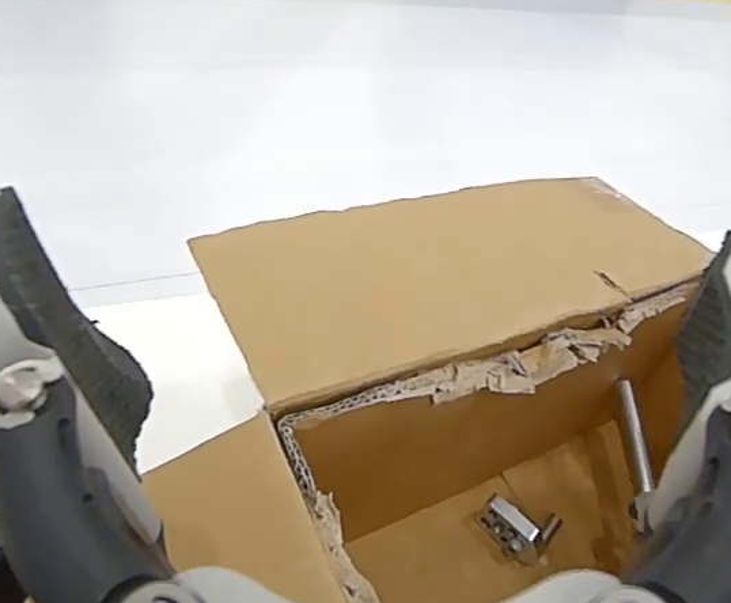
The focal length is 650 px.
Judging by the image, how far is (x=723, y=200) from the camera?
2047 mm

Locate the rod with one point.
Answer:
(635, 440)

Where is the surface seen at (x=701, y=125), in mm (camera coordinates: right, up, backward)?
(1322, 682, -2422)

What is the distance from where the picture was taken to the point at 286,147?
5.694 feet

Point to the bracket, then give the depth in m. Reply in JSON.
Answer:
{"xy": [512, 526], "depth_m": 0.398}

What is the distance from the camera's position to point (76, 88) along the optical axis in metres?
1.726

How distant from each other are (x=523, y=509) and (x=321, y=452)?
18.4 cm

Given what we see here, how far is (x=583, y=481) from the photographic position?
448mm

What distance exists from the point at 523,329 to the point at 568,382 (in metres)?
0.064

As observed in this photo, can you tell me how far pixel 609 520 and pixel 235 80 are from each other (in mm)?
1797

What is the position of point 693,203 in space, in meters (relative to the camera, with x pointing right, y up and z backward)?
(1.043, 0.307, -1.995)

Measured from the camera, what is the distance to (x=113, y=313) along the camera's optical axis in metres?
0.475

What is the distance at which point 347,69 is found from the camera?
6.978ft

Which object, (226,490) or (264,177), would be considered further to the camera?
(264,177)

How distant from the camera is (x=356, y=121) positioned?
6.279ft

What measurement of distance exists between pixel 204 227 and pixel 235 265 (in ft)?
3.914

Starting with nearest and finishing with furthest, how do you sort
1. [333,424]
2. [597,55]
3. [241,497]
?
[241,497]
[333,424]
[597,55]

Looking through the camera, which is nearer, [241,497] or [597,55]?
[241,497]

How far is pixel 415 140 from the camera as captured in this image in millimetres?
1907
